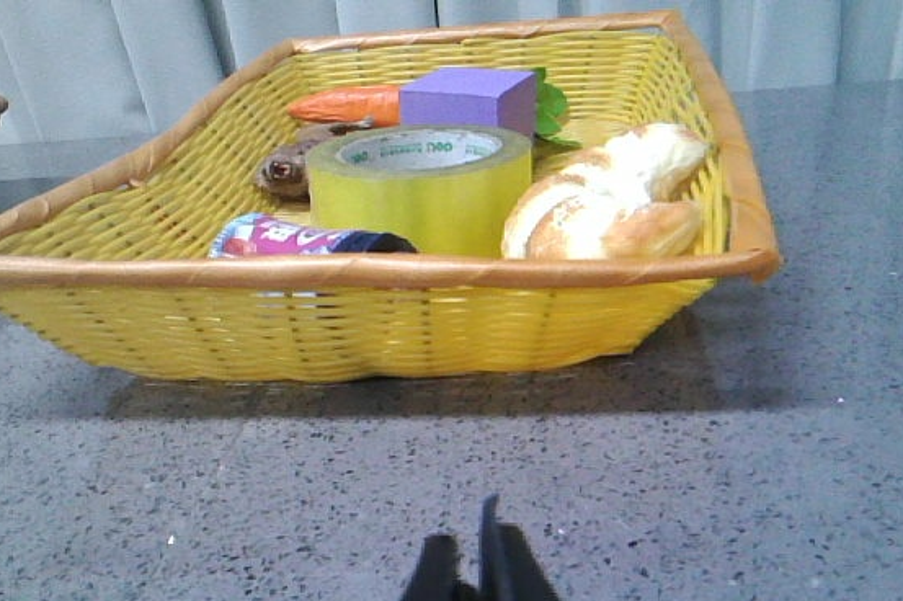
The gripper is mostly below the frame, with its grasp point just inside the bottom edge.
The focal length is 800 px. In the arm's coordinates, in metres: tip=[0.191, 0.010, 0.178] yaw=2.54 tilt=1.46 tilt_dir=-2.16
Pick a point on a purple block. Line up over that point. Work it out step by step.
Purple block: pixel (466, 98)
Spot straight below the gripper: below the picture
Offset right in the picture ≈ 0.000 m
Offset up in the picture ≈ 0.364 m
Picture right, in the arm's axes = (cos(yaw), sin(yaw)) = (cos(2.54), sin(2.54)) = (-0.824, 0.566)
Picture up, in the arm's axes = (-sin(yaw), cos(yaw)) = (-0.566, -0.824)
Move = offset right · picture right + offset up · picture up = 0.000 · (-0.824, 0.566) + 0.364 · (-0.566, -0.824) = (-0.206, -0.300) m
Goal = tip + move = (0.191, 0.010) + (-0.206, -0.300) = (-0.015, -0.290) m
Length of the move = √((-0.206)² + (-0.300)²) = 0.364 m
Lined up to begin with (within 0.02 m)? 0.364 ≥ 0.02, so no
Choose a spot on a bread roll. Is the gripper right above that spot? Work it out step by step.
Bread roll: pixel (604, 196)
Spot straight below the gripper: below the picture
Offset right in the picture ≈ 0.050 m
Offset up in the picture ≈ 0.211 m
Picture right, in the arm's axes = (cos(yaw), sin(yaw)) = (cos(2.54), sin(2.54)) = (-0.824, 0.566)
Picture up, in the arm's axes = (-sin(yaw), cos(yaw)) = (-0.566, -0.824)
Move = offset right · picture right + offset up · picture up = 0.050 · (-0.824, 0.566) + 0.211 · (-0.566, -0.824) = (-0.161, -0.146) m
Goal = tip + move = (0.191, 0.010) + (-0.161, -0.146) = (0.030, -0.136) m
Length of the move = √((-0.161)² + (-0.146)²) = 0.217 m
Lined up (within 0.02 m)? 0.217 ≥ 0.02, so no
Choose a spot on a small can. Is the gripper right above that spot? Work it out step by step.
Small can: pixel (294, 240)
Spot straight below the gripper: below the picture
Offset right in the picture ≈ -0.069 m
Offset up in the picture ≈ 0.208 m
Picture right, in the arm's axes = (cos(yaw), sin(yaw)) = (cos(2.54), sin(2.54)) = (-0.824, 0.566)
Picture up, in the arm's axes = (-sin(yaw), cos(yaw)) = (-0.566, -0.824)
Move = offset right · picture right + offset up · picture up = -0.069 · (-0.824, 0.566) + 0.208 · (-0.566, -0.824) = (-0.061, -0.210) m
Goal = tip + move = (0.191, 0.010) + (-0.061, -0.210) = (0.130, -0.200) m
Length of the move = √((-0.061)² + (-0.210)²) = 0.219 m
Lined up (within 0.02 m)? 0.219 ≥ 0.02, so no
